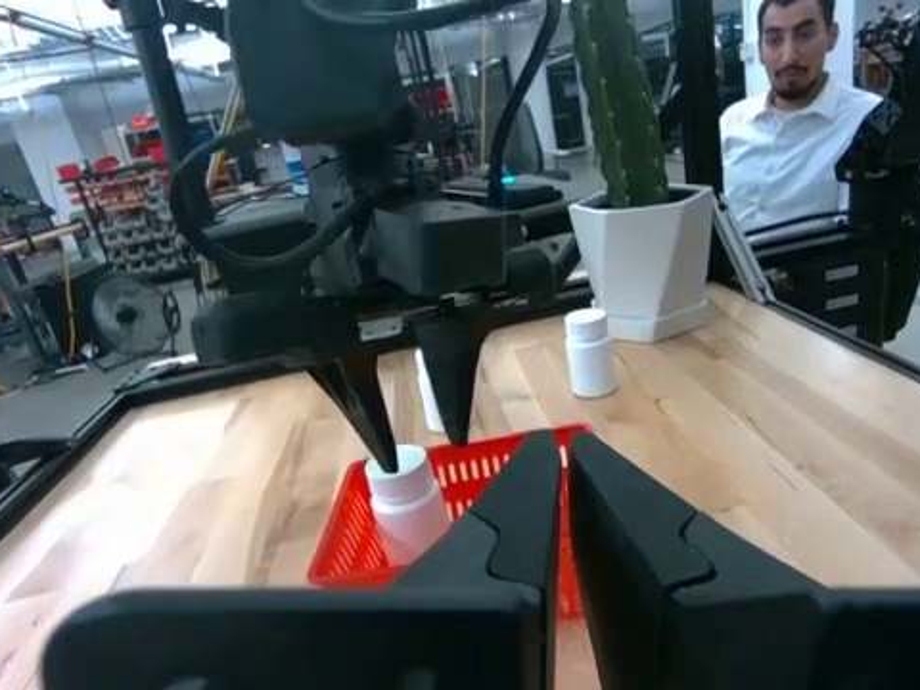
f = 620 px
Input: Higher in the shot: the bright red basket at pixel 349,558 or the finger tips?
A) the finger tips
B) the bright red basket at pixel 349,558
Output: A)
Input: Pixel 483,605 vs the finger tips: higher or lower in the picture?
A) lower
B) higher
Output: A)
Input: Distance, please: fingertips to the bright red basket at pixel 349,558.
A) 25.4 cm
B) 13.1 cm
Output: A)
